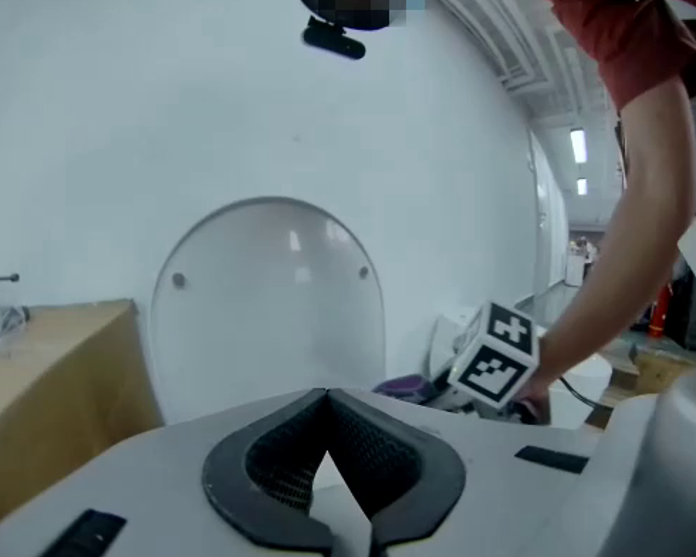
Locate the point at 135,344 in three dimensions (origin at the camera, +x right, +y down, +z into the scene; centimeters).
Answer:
(-45.4, 14.3, 31.9)

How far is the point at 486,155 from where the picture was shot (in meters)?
1.273

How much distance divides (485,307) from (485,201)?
1.343 meters

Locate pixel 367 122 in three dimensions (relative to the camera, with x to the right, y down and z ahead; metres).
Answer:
(0.077, -0.530, 0.647)

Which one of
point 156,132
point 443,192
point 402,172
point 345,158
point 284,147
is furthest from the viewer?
point 443,192

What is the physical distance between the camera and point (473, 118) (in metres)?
1.181

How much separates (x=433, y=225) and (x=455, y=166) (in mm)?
402

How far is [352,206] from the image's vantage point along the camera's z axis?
0.645 meters

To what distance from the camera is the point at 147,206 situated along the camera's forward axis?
321 mm

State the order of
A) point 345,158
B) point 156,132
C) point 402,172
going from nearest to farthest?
1. point 156,132
2. point 345,158
3. point 402,172

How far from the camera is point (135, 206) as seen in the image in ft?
1.002

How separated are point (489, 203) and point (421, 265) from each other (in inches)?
34.92

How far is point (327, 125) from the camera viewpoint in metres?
0.561

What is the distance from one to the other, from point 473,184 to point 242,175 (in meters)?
1.241

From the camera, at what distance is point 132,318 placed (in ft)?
1.051

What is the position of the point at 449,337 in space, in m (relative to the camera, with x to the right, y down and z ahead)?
(0.390, 0.221, 0.776)

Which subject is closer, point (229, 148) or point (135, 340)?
point (135, 340)

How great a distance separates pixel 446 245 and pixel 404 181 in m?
0.379

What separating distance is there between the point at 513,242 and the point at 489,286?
0.685 meters

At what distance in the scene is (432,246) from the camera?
90.4 cm

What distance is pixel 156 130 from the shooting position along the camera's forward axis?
303 mm

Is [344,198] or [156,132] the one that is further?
[344,198]
